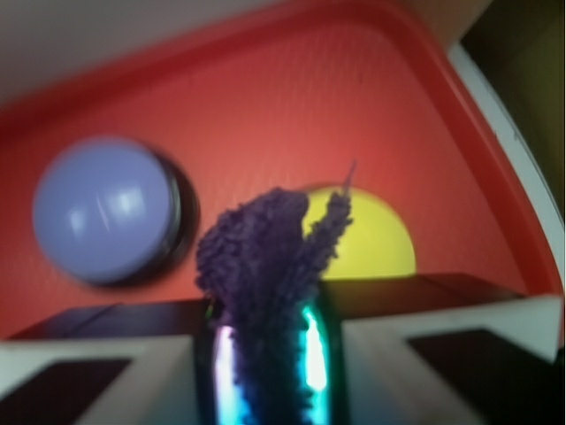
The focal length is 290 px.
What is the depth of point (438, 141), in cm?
19.1
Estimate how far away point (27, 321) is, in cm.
16.0
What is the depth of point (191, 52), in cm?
18.7
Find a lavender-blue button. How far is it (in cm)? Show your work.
Location: (104, 209)
Edge pixels: (33, 220), (181, 206)
Size in pixels = sqrt((181 - 33)^2 + (220 - 206)^2) = 149 px
Real size ≈ 7.7 cm
Depth = focal length * real size / size in pixels = 290 * 7.7 / 149 = 15.0 cm
